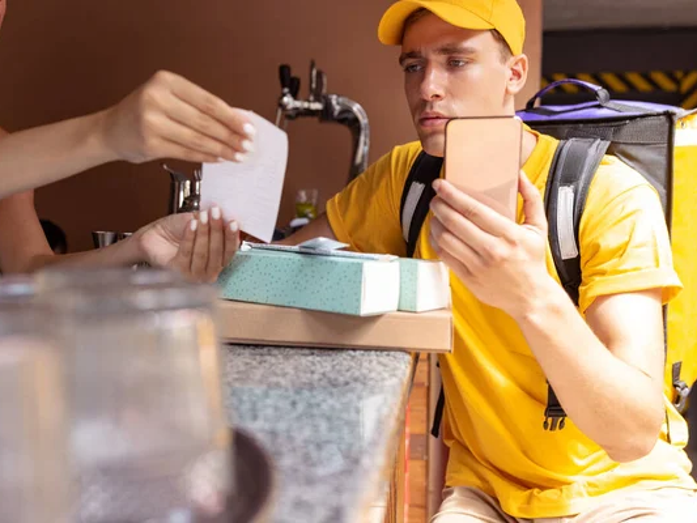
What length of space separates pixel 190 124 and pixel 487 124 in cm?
36

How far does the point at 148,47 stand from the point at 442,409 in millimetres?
1872

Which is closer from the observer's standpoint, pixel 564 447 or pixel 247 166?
pixel 247 166

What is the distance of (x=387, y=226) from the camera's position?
1.38m

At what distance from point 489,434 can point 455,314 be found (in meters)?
0.21

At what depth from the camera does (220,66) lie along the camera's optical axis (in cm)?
242

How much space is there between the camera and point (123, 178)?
248 centimetres

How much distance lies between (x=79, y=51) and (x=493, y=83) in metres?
1.87

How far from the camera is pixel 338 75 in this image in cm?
235

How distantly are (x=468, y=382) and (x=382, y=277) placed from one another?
374mm

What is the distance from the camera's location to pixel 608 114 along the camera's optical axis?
1.36 meters

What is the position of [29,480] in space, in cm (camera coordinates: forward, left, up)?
(29, 15, -10)

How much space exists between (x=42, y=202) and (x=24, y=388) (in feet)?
8.03

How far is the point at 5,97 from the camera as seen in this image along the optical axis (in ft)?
8.21

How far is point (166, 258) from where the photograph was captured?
3.52 feet

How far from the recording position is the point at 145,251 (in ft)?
3.54

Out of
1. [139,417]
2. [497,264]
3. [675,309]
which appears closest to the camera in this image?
[139,417]

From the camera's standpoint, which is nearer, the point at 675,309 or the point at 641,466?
the point at 641,466

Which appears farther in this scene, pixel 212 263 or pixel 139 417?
pixel 212 263

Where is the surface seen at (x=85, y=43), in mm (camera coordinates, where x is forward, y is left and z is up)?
(2460, 1007, 834)

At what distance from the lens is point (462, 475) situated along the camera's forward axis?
1.15 metres

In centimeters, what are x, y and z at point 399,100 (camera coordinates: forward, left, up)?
(231, -18, 58)

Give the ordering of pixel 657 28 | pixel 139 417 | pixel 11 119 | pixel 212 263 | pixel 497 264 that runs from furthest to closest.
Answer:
pixel 657 28 > pixel 11 119 > pixel 212 263 > pixel 497 264 > pixel 139 417
